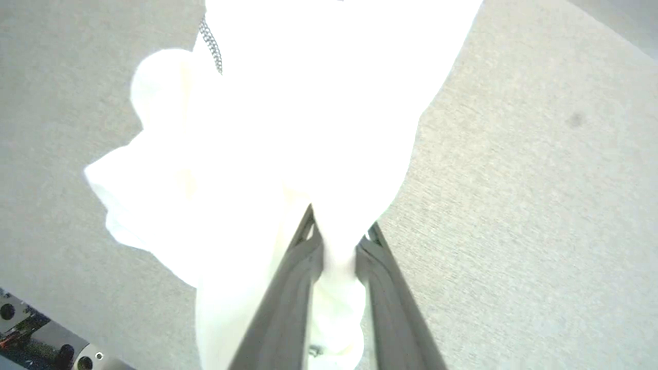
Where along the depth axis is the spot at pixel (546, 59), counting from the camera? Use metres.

0.213 m.

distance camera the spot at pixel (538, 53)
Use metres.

0.213 m.

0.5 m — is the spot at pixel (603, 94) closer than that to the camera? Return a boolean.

True

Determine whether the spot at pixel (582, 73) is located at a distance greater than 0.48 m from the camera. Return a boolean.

False

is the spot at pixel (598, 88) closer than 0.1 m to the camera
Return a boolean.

False

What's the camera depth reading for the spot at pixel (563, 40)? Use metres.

0.216 m.

